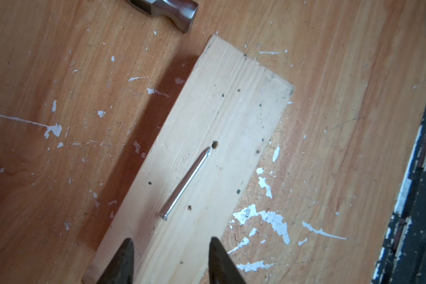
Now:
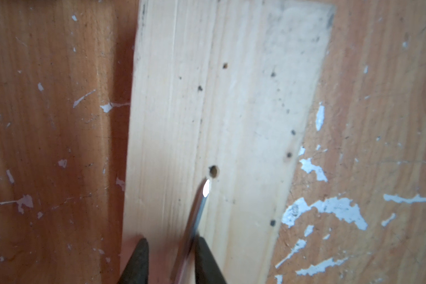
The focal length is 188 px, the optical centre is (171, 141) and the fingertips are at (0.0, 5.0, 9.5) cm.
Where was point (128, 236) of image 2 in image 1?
[145, 167]
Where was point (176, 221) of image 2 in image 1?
[181, 168]
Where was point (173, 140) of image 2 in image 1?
[199, 116]
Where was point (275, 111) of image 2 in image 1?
[256, 124]
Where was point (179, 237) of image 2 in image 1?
[179, 179]
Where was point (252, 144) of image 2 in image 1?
[240, 137]
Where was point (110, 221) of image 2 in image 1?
[114, 171]
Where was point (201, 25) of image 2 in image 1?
[233, 66]
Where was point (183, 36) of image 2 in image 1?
[223, 66]
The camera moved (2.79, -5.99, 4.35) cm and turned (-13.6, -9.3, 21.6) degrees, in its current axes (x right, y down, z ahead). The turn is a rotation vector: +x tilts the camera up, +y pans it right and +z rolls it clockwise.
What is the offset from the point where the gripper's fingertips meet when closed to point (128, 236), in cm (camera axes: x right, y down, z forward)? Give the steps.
In image 1: (145, 167)
Lens distortion: small
Corrected for the turn = (145, 167) rotated by (13.6, 9.3, -21.6) degrees = (178, 125)
Disparity in y = 125 - 236 = -111 px
Pixels from centre = 125 - 141 = -16 px
Depth = (focal length * move down - pixels from centre * move ahead) / disparity = (188 * (-5.99) - (-16) * 4.35) / (-111) = (-1126.12 - (-69.6)) / (-111) = -1056.52 / (-111) = 9.5 cm
Right of the camera ≈ -2.2 cm
Down from the camera ≈ 4.5 cm
Offset = (right, down, depth) - fingertips = (-2.2, 4.5, 9.5) - (0.0, 5.0, 9.5) = (-2.2, -0.5, 0.0) cm
Between the fingers? maybe
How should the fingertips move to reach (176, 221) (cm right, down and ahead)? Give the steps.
In image 1: (181, 168)
Lens distortion: small
Corrected for the turn = (181, 168) rotated by (13.6, 9.3, -21.6) degrees = (213, 113)
Disparity in y = 113 - 221 = -108 px
Pixels from centre = 113 - 141 = -28 px
Depth = (focal length * move down - pixels from centre * move ahead) / disparity = (188 * (-5.99) - (-28) * 4.35) / (-108) = (-1126.12 - (-121.8)) / (-108) = -1004.32 / (-108) = 9.3 cm
Right of the camera ≈ 0.2 cm
Down from the camera ≈ 3.7 cm
Offset = (right, down, depth) - fingertips = (0.2, 3.7, 9.3) - (0.0, 5.0, 9.5) = (0.2, -1.3, -0.2) cm
Between the fingers? maybe
